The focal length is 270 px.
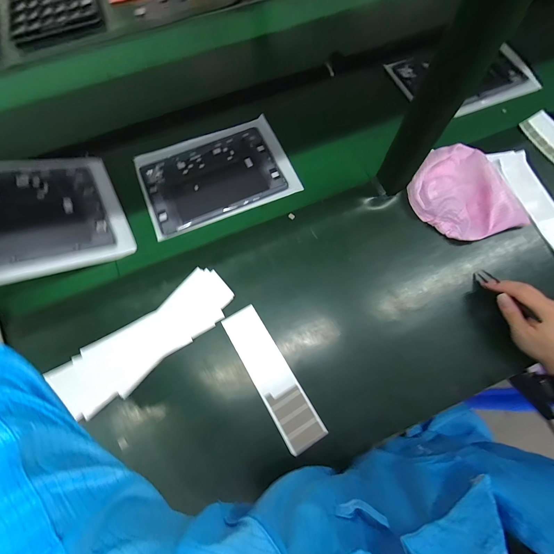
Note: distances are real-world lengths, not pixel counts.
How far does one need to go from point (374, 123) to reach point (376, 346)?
0.434 m

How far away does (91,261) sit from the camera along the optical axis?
46.5cm

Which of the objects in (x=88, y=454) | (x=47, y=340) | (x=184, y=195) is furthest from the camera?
(x=184, y=195)

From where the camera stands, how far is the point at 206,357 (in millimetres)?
421

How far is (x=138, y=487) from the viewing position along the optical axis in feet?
0.625

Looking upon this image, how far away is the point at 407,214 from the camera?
19.58 inches

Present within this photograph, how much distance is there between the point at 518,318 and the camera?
0.389 meters

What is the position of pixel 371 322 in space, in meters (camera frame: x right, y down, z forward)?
(0.154, 0.073, 0.434)

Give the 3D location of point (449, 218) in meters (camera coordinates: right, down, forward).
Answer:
(0.301, -0.103, 0.466)

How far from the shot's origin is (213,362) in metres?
0.419

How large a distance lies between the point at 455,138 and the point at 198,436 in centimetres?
102.9

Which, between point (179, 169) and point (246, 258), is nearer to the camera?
point (246, 258)

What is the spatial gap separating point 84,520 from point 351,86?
721 millimetres

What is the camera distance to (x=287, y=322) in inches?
17.22

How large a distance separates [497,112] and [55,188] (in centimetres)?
94.2

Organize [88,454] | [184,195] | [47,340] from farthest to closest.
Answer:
[184,195] > [47,340] > [88,454]

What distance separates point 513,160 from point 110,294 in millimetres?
807

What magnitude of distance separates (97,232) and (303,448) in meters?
0.490

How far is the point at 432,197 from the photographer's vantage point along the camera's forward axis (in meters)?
0.477

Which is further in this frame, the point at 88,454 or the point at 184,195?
the point at 184,195

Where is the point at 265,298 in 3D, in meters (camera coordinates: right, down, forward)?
(-0.020, 0.035, 0.451)

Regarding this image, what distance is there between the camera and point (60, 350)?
412 millimetres

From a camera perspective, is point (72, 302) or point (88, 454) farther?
point (72, 302)
